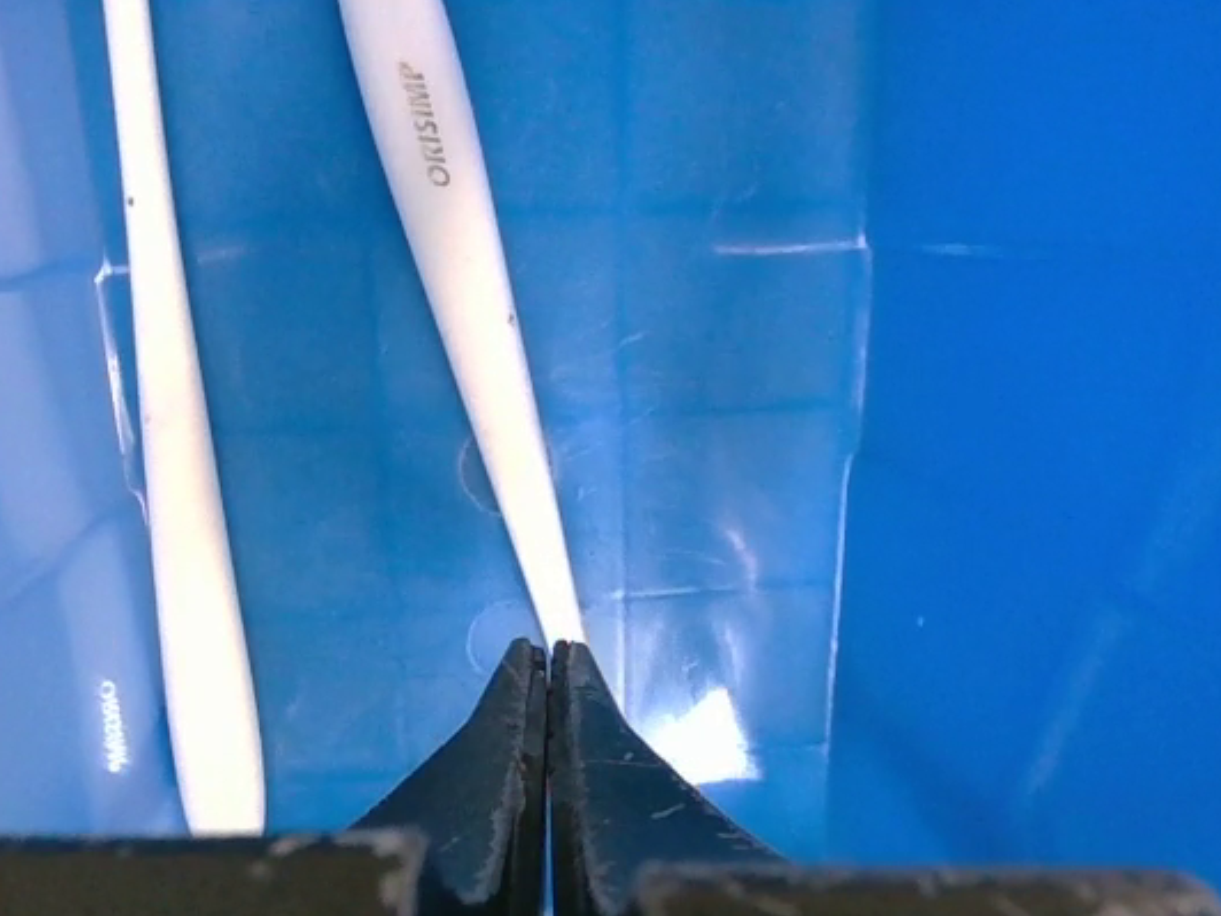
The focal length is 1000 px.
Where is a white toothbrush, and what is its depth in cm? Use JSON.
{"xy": [409, 79], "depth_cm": 14.7}
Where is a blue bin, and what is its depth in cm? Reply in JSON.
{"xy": [1010, 274], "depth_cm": 13.8}
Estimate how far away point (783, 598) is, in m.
0.19
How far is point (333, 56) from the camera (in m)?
0.15
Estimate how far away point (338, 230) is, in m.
0.16
